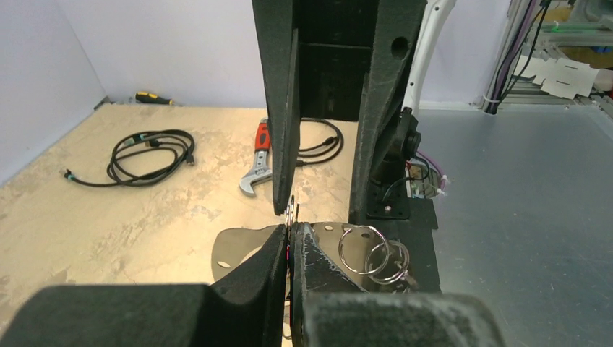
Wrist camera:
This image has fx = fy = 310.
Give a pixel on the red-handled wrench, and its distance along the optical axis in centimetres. (256, 163), 61.6 centimeters
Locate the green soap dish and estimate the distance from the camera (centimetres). no green soap dish in this image
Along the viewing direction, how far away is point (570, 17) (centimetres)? 116.6
